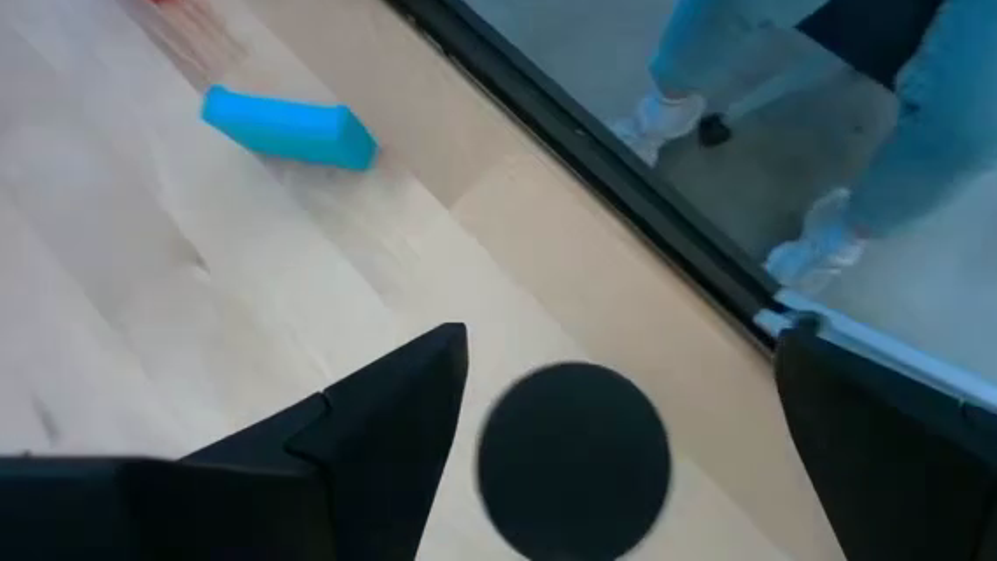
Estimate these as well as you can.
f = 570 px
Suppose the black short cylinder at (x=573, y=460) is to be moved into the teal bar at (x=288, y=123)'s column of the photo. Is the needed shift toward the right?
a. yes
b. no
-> b. no
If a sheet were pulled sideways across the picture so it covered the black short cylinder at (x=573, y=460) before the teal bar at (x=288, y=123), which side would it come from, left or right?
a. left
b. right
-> b. right
